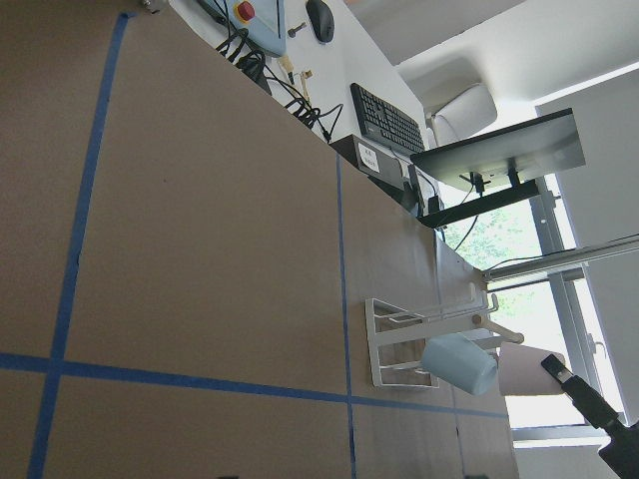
> How far does the camera sit from the point at (579, 65)? A rough figure will do.
2.36 m
> What is the depth value of the rack located at (385, 345)? A rough figure will do.
0.74 m
> The rack located at (385, 345) to the point at (499, 418), how far? A rough figure will do.
0.60 m
> Please compare the point at (367, 86) and the point at (101, 139) and say which is nearer to the camera.
the point at (101, 139)
> which one closer to camera, the point at (499, 418) or the point at (583, 39)?
the point at (499, 418)
> Please compute the straight-line distance between the point at (367, 86) and the point at (325, 138). A rough figure will do.
0.38 m
> Is the distance from the camera to the point at (458, 372) smaller than the distance from the camera to the point at (325, 138)?
yes
